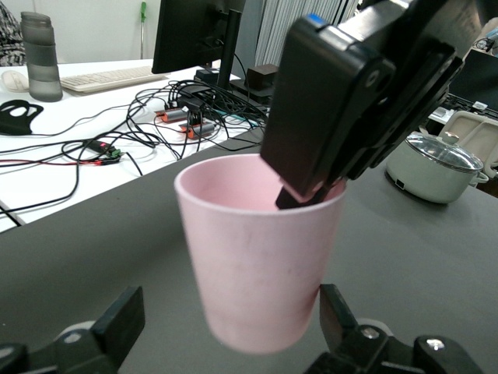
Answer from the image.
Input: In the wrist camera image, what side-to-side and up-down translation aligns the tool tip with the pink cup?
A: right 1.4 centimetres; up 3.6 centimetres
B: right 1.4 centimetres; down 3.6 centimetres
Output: A
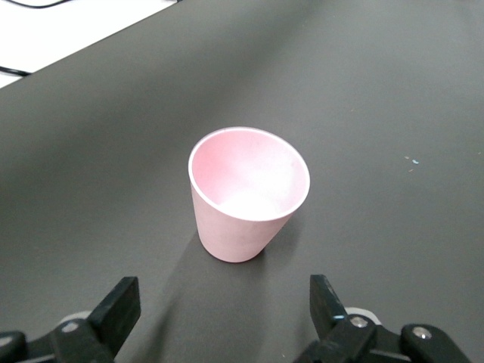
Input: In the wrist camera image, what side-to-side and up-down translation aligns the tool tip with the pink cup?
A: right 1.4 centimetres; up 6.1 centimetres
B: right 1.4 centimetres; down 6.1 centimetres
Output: A
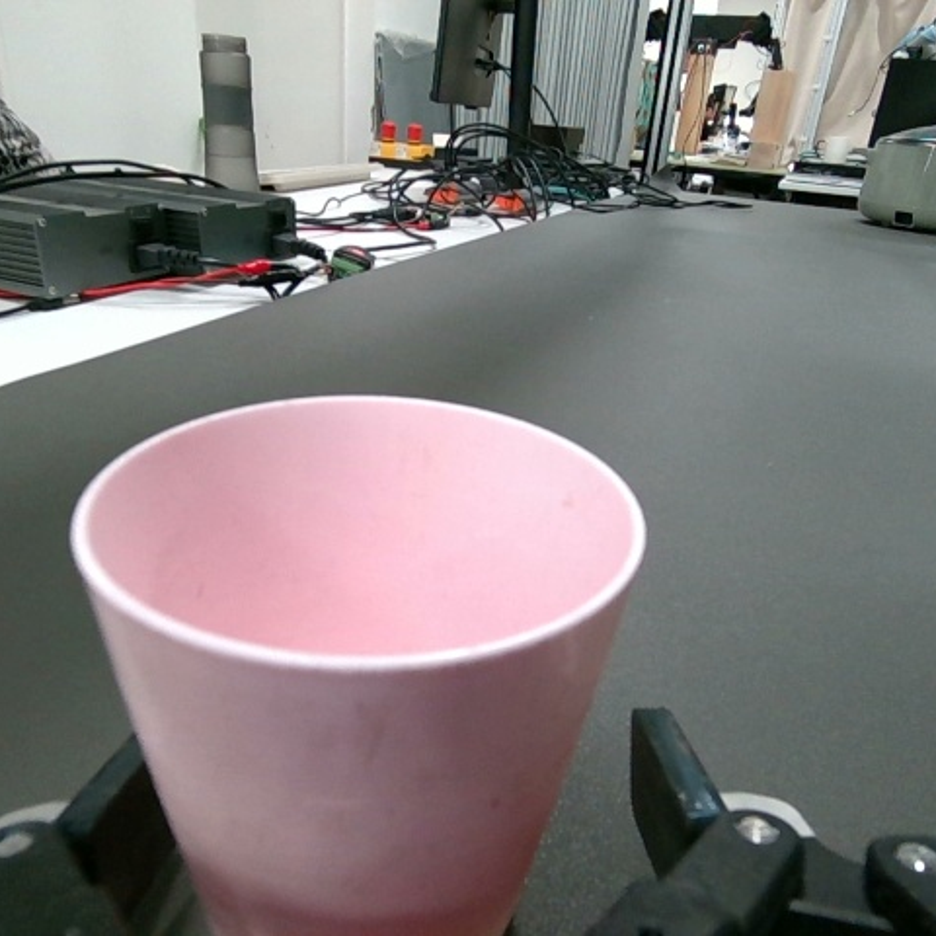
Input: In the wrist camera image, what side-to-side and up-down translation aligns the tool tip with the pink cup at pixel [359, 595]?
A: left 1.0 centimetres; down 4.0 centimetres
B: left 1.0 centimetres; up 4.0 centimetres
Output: B
